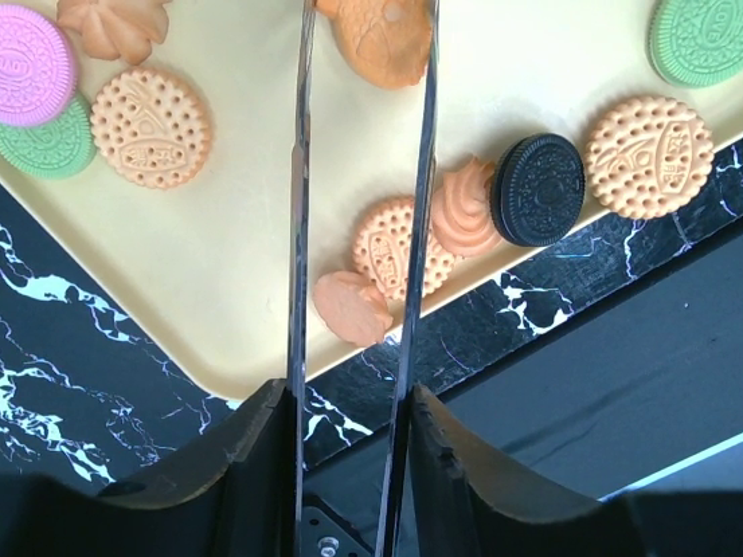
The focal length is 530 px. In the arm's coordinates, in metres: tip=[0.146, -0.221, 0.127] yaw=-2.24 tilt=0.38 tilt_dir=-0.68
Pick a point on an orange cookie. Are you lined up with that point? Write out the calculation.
Orange cookie: pixel (149, 120)
Going straight down, the gripper lands at: (351, 269)
Offset right in the image ≈ -0.085 m
Offset up in the image ≈ 0.062 m
Image right, in the arm's axes = (cos(yaw), sin(yaw)) = (cos(-2.24), sin(-2.24)) = (-0.620, -0.784)
Image up, in the arm's axes = (-sin(yaw), cos(yaw)) = (0.784, -0.620)
Move = offset right × image right + offset up × image up = -0.085 × (-0.620, -0.784) + 0.062 × (0.784, -0.620) = (0.101, 0.028) m
New position = tip + move = (0.146, -0.221) + (0.101, 0.028) = (0.247, -0.193) m
Distance to move = √(0.101² + 0.028²) = 0.105 m
Lined up (within 0.02 m)? 0.105 ≥ 0.02, so no
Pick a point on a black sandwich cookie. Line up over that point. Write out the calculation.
Black sandwich cookie: pixel (538, 184)
Going straight down, the gripper lands at: (351, 269)
Offset right in the image ≈ 0.073 m
Offset up in the image ≈ 0.041 m
Image right, in the arm's axes = (cos(yaw), sin(yaw)) = (cos(-2.24), sin(-2.24)) = (-0.620, -0.784)
Image up, in the arm's axes = (-sin(yaw), cos(yaw)) = (0.784, -0.620)
Move = offset right × image right + offset up × image up = 0.073 × (-0.620, -0.784) + 0.041 × (0.784, -0.620) = (-0.013, -0.083) m
New position = tip + move = (0.146, -0.221) + (-0.013, -0.083) = (0.133, -0.304) m
Distance to move = √((-0.013)² + (-0.083)²) = 0.084 m
Lined up before the move (within 0.02 m)? 0.084 ≥ 0.02, so no
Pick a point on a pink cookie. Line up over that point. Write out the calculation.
Pink cookie: pixel (15, 63)
Going straight down, the gripper lands at: (351, 269)
Offset right in the image ≈ -0.131 m
Offset up in the image ≈ 0.082 m
Image right, in the arm's axes = (cos(yaw), sin(yaw)) = (cos(-2.24), sin(-2.24)) = (-0.620, -0.784)
Image up, in the arm's axes = (-sin(yaw), cos(yaw)) = (0.784, -0.620)
Move = offset right × image right + offset up × image up = -0.131 × (-0.620, -0.784) + 0.082 × (0.784, -0.620) = (0.146, 0.052) m
New position = tip + move = (0.146, -0.221) + (0.146, 0.052) = (0.292, -0.169) m
Distance to move = √(0.146² + 0.052²) = 0.155 m
Lined up before the move (within 0.02 m)? 0.155 ≥ 0.02, so no
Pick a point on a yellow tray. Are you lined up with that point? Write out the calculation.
Yellow tray: pixel (191, 258)
Going straight down, the gripper lands at: (351, 269)
Offset right in the image ≈ -0.078 m
Offset up in the image ≈ -0.003 m
Image right, in the arm's axes = (cos(yaw), sin(yaw)) = (cos(-2.24), sin(-2.24)) = (-0.620, -0.784)
Image up, in the arm's axes = (-sin(yaw), cos(yaw)) = (0.784, -0.620)
Move = offset right × image right + offset up × image up = -0.078 × (-0.620, -0.784) + (-0.003) × (0.784, -0.620) = (0.046, 0.063) m
New position = tip + move = (0.146, -0.221) + (0.046, 0.063) = (0.192, -0.158) m
Distance to move = √(0.046² + 0.063²) = 0.078 m
Lined up (within 0.02 m)? 0.078 ≥ 0.02, so no
